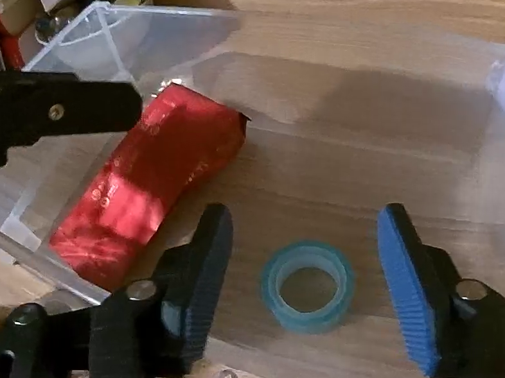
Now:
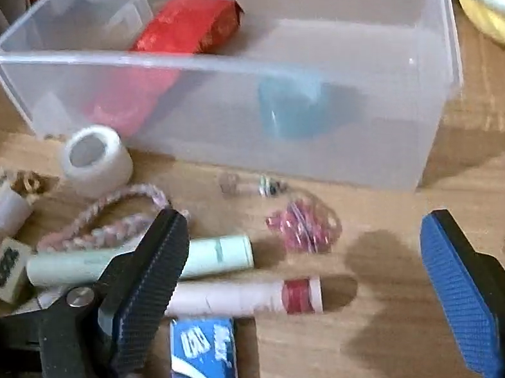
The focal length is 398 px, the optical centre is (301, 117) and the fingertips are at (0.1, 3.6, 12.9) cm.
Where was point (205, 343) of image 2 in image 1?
out of view
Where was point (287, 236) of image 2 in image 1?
out of view
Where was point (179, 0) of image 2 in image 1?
[169, 100]
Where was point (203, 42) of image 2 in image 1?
[196, 169]
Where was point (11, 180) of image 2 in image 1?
out of view
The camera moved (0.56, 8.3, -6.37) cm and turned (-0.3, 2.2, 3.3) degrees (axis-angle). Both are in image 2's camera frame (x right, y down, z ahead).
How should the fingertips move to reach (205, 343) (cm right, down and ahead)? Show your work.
In image 1: out of view, so can't triangulate
Depth by eye ≈ 13.8 cm
Right of the camera ≈ -3.9 cm
Down from the camera ≈ 9.1 cm
Offset = (right, down, depth) - fingertips = (-3.9, 9.1, 13.8) - (0.1, 3.6, 12.9) = (-4.0, 5.5, 0.9) cm
Would closing now pinch that exact spot? no
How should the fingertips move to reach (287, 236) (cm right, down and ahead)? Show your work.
In image 1: out of view, so can't triangulate
Depth by eye ≈ 18.1 cm
Right of the camera ≈ -0.6 cm
Down from the camera ≈ 5.6 cm
Offset = (right, down, depth) - fingertips = (-0.6, 5.6, 18.1) - (0.1, 3.6, 12.9) = (-0.7, 2.0, 5.2) cm
Would closing now pinch that exact spot? no
